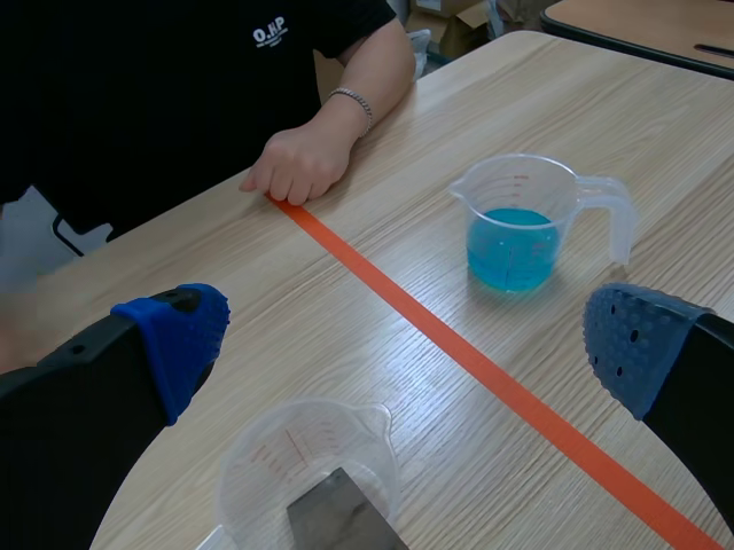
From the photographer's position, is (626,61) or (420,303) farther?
(626,61)

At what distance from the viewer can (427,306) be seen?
1.284 ft

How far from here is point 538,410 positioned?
0.319 metres

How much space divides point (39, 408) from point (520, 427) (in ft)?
0.998

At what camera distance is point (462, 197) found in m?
0.354

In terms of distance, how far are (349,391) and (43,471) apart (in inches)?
11.51

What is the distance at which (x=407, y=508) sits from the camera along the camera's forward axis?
0.289 m

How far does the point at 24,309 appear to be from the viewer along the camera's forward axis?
0.449 m

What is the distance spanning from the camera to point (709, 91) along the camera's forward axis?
0.552 meters

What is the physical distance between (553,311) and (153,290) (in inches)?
14.73

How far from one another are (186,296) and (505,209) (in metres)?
0.362

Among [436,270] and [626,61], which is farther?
[626,61]

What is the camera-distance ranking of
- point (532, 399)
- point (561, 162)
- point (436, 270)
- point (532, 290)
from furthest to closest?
point (561, 162) → point (436, 270) → point (532, 290) → point (532, 399)

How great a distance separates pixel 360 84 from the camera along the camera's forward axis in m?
0.540

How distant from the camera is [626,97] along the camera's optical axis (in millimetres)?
565

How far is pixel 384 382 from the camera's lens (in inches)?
13.77

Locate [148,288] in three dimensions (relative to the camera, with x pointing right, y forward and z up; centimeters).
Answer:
(-22.1, 44.8, -0.3)

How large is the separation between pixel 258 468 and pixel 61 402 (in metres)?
0.212

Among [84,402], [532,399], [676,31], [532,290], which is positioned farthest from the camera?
[676,31]

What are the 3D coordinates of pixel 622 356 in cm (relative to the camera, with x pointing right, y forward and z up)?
(5.4, 9.6, -1.5)

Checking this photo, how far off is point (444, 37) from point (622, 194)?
186.5cm

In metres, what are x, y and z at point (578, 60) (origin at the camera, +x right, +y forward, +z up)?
(0.299, 0.642, 0.324)

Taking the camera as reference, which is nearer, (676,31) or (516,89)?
(516,89)
